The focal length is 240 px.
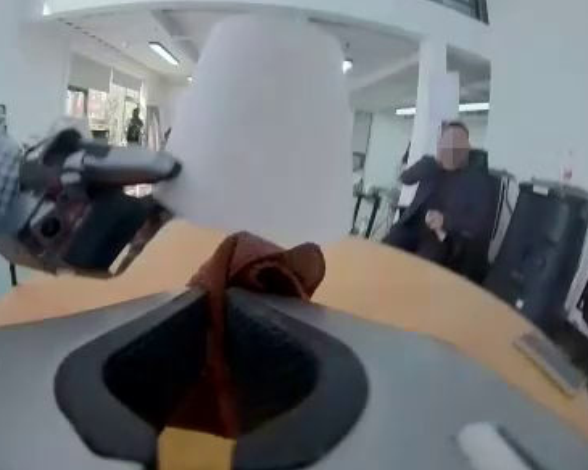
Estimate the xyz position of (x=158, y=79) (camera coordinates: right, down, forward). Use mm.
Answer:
(-2856, -3375, 4010)

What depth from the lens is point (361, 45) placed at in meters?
2.846

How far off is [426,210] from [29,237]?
1662mm

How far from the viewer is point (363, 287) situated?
51.8cm

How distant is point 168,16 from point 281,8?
5.356 feet

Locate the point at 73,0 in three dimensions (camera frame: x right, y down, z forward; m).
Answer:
(-2.331, -2.559, 1.118)

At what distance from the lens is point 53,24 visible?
1.438 metres

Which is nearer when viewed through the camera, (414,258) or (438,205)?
(414,258)

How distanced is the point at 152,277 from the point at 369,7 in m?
2.866

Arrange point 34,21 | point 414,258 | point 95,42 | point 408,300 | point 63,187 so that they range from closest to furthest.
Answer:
point 63,187 → point 408,300 → point 414,258 → point 34,21 → point 95,42

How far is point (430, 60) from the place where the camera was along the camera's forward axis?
82.98 inches

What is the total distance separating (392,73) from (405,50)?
62.9cm

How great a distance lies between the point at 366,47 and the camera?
287.5 centimetres

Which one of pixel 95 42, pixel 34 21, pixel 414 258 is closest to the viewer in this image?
pixel 414 258

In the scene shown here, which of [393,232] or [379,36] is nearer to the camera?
[393,232]

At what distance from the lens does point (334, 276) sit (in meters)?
0.538

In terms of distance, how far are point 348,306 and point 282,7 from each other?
2619 millimetres

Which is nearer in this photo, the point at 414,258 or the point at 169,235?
the point at 169,235

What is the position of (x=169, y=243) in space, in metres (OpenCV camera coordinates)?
(-0.266, 0.029, 0.492)

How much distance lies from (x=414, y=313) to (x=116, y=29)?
4.609 metres

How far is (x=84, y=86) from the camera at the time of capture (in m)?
2.724

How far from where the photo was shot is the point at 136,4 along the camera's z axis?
1387 millimetres

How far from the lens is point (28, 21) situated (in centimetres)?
103.5
